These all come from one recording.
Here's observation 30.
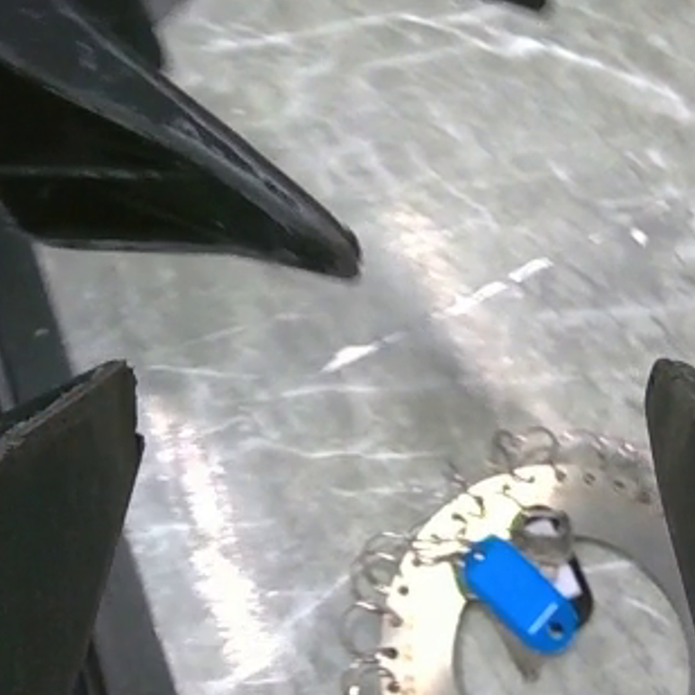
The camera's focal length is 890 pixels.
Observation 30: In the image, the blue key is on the right.
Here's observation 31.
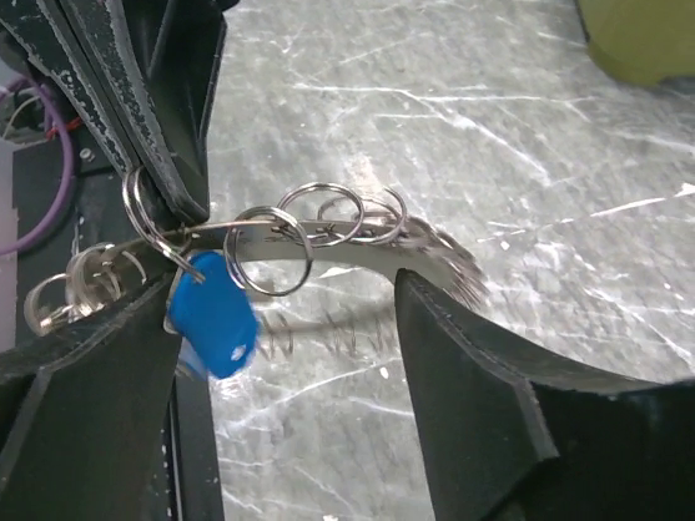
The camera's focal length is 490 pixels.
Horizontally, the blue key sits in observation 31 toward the left.
